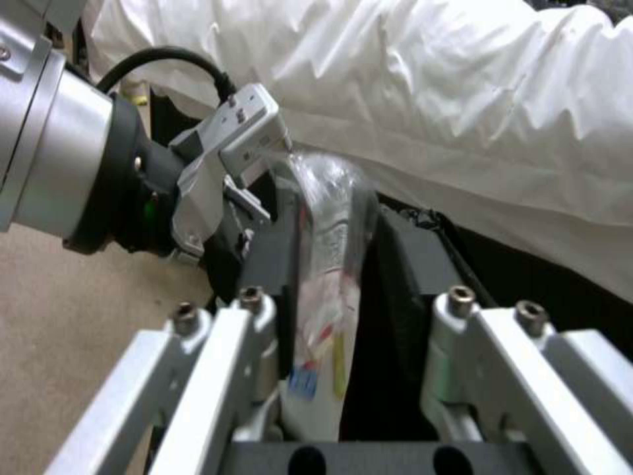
Input: Which one's nearer, the point at (275,46) or the point at (499,26)?
Options: the point at (275,46) | the point at (499,26)
Output: the point at (499,26)
Input: camera to the point at (376,80) distance pls
Options: 2.297 m | 0.783 m | 0.457 m | 1.341 m
Output: 0.457 m
Input: Quick one: depth of the point at (535,276)?
Options: 0.859 m | 0.434 m | 1.701 m
Output: 0.434 m
Input: the depth at the point at (498,75)?
Options: 0.102 m | 0.376 m | 0.196 m
Output: 0.376 m
